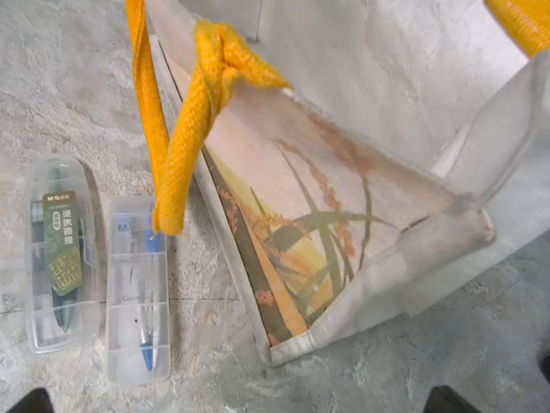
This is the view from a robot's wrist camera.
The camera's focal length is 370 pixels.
Which half of a non-mirrored copy of this photo contains the part of the canvas bag located at (433,127), right or left? Answer: Right
If the robot turned its wrist camera as little as possible so that the canvas bag located at (433,127) just slipped out of view, would it turn left or right? Answer: Left
